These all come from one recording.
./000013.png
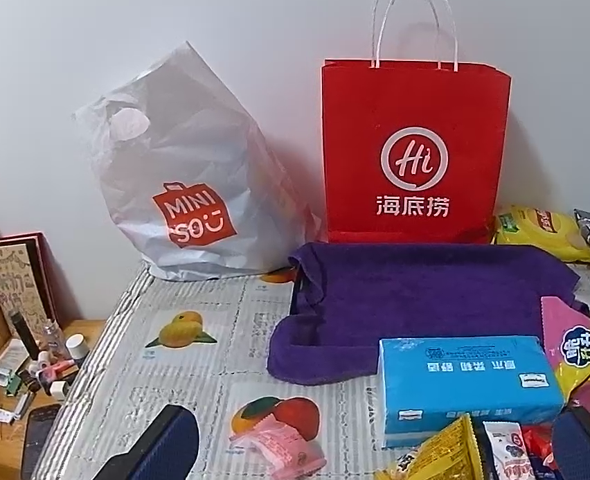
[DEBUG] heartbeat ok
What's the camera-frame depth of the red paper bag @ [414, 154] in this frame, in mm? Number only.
509

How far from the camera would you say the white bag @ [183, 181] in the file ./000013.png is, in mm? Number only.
498

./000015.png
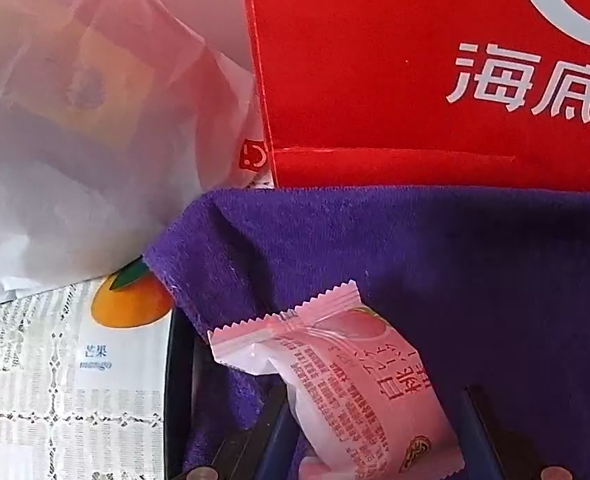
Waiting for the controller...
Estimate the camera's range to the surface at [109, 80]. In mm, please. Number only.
133

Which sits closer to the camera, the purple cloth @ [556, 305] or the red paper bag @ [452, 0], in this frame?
red paper bag

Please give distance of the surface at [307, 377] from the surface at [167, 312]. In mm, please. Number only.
109

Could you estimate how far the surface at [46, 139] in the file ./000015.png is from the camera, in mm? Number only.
120

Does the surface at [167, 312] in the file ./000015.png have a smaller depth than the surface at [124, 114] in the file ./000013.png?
yes

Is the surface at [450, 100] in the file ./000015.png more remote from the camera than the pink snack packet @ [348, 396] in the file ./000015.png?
yes

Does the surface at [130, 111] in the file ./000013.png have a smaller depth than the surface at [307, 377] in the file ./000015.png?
no

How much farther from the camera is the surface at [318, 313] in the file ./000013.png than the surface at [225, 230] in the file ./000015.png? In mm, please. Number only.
323

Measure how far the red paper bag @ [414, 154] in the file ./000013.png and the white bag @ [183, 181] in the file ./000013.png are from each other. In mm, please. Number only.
284

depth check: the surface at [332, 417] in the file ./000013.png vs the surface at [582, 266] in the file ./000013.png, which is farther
surface at [582, 266] in the file ./000013.png

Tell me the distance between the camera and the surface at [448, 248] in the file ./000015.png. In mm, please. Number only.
181

